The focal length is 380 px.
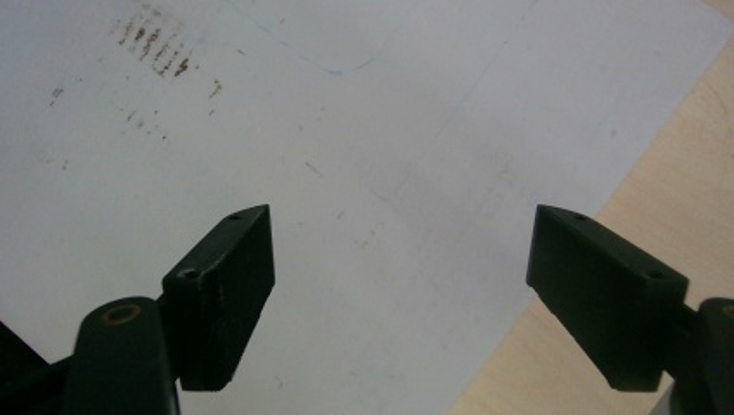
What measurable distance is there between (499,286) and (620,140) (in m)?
0.135

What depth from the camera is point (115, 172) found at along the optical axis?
0.946 ft

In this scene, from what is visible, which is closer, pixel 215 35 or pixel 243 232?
pixel 243 232

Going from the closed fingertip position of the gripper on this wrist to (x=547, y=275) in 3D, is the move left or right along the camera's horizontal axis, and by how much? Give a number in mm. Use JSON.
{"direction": "right", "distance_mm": 38}

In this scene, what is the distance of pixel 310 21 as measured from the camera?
0.286 meters

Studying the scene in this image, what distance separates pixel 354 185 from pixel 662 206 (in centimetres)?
22.6

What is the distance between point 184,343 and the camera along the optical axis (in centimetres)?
6.9

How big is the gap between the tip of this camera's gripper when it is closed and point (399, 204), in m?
0.160

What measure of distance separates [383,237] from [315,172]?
6.9 centimetres

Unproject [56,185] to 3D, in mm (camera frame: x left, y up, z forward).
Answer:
(242, 17, 291)

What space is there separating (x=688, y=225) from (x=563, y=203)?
97 mm

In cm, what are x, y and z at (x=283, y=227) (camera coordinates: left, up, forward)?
(6.1, -1.5, 27.7)

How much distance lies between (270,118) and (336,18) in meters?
0.091

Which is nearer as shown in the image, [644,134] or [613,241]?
[613,241]

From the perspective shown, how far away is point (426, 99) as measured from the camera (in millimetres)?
276

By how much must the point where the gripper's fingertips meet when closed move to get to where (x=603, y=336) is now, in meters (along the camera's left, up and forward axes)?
(-0.040, -0.020, -0.035)

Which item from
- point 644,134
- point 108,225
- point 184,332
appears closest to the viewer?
point 184,332

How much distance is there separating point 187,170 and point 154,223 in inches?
1.87

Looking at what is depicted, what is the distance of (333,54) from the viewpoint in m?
0.283

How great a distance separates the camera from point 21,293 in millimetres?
288

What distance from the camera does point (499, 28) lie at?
27.6 cm

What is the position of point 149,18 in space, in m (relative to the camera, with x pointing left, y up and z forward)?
(0.171, 0.149, 0.295)

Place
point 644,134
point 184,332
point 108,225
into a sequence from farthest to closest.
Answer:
1. point 108,225
2. point 644,134
3. point 184,332

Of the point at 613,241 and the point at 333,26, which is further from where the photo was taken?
the point at 333,26

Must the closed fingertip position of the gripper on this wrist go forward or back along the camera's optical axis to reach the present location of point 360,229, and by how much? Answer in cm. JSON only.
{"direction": "forward", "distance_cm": 16.0}

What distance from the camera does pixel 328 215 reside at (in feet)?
0.902

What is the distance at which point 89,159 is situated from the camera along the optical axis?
29.1 centimetres
